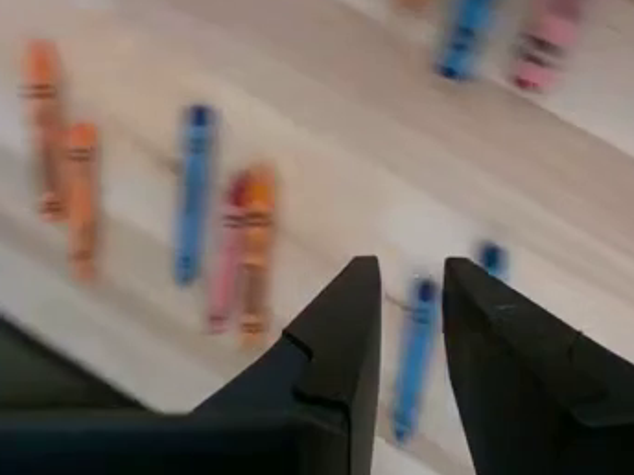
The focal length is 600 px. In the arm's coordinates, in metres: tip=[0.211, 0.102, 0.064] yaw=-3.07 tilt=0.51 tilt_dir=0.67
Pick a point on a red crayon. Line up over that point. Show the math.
Red crayon: pixel (548, 37)
Going straight down, the gripper lands at: (517, 113)
Offset right in the image ≈ 0.005 m
Offset up in the image ≈ 0.024 m
Image right, in the arm's axes = (cos(yaw), sin(yaw)) = (cos(-3.07), sin(-3.07)) = (-0.997, -0.072)
Image up, in the arm's axes = (-sin(yaw), cos(yaw)) = (0.072, -0.997)
Move = offset right * image right + offset up * image up = 0.005 * (-0.997, -0.072) + 0.024 * (0.072, -0.997) = (-0.003, -0.024) m
New position = tip + move = (0.211, 0.102) + (-0.003, -0.024) = (0.208, 0.078) m
Length of the move = sqrt((-0.003)^2 + (-0.024)^2) = 0.024 m
Already lined up (within 0.02 m)? 0.024 >= 0.02, so no
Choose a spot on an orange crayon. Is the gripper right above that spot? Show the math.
Orange crayon: pixel (82, 201)
Going straight down, the gripper lands at: (517, 113)
Offset right in the image ≈ -0.173 m
Offset up in the image ≈ -0.078 m
Image right, in the arm's axes = (cos(yaw), sin(yaw)) = (cos(-3.07), sin(-3.07)) = (-0.997, -0.072)
Image up, in the arm's axes = (-sin(yaw), cos(yaw)) = (0.072, -0.997)
Move = offset right * image right + offset up * image up = -0.173 * (-0.997, -0.072) + (-0.078) * (0.072, -0.997) = (0.167, 0.090) m
New position = tip + move = (0.211, 0.102) + (0.167, 0.090) = (0.378, 0.192) m
Length of the move = sqrt(0.167^2 + 0.090^2) = 0.190 m
Lined up (within 0.02 m)? 0.190 >= 0.02, so no
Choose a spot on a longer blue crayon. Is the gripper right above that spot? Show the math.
Longer blue crayon: pixel (199, 116)
Going straight down, the gripper lands at: (517, 113)
Offset right in the image ≈ -0.104 m
Offset up in the image ≈ -0.023 m
Image right, in the arm's axes = (cos(yaw), sin(yaw)) = (cos(-3.07), sin(-3.07)) = (-0.997, -0.072)
Image up, in the arm's axes = (-sin(yaw), cos(yaw)) = (0.072, -0.997)
Move = offset right * image right + offset up * image up = -0.104 * (-0.997, -0.072) + (-0.023) * (0.072, -0.997) = (0.102, 0.030) m
New position = tip + move = (0.211, 0.102) + (0.102, 0.030) = (0.313, 0.132) m
Length of the move = sqrt(0.102^2 + 0.030^2) = 0.106 m
Lined up (within 0.02 m)? 0.106 >= 0.02, so no
